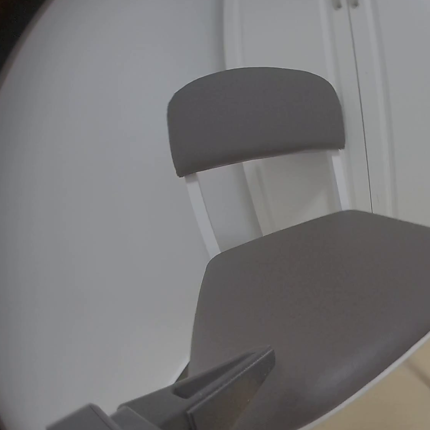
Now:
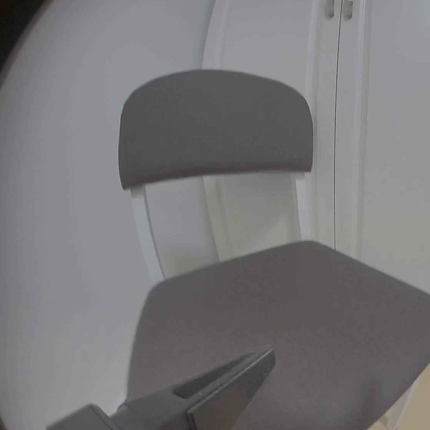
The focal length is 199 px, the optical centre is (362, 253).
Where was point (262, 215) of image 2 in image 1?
[302, 193]
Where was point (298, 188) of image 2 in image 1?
[334, 164]
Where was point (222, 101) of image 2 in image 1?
[260, 92]
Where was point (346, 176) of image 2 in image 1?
[376, 149]
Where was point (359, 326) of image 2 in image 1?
[405, 260]
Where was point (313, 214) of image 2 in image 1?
[350, 187]
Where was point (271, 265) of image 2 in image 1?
[319, 228]
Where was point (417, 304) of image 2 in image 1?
out of view
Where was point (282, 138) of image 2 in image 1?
[316, 120]
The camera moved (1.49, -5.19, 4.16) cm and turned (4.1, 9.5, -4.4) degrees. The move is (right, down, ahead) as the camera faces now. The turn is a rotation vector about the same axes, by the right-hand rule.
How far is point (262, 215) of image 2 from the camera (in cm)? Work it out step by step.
In image 1: (302, 193)
Lens distortion: too large to triangulate
Depth ≈ 51.2 cm
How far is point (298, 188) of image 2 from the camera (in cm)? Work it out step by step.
In image 1: (334, 164)
Lens distortion: too large to triangulate
Depth ≈ 43.6 cm
